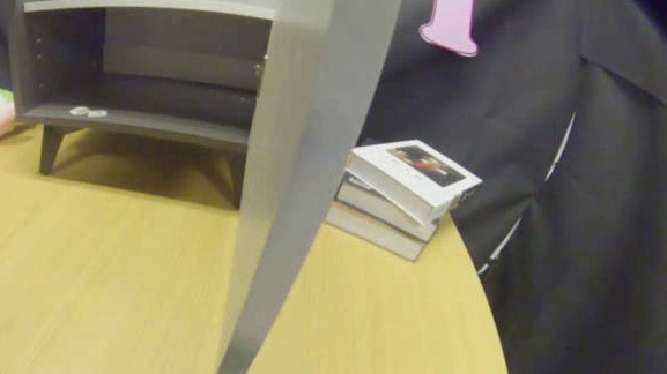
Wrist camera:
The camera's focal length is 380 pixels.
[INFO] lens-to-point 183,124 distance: 0.472 meters
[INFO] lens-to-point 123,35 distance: 0.625 meters
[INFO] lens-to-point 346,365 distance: 0.353 meters
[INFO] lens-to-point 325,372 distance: 0.336 meters
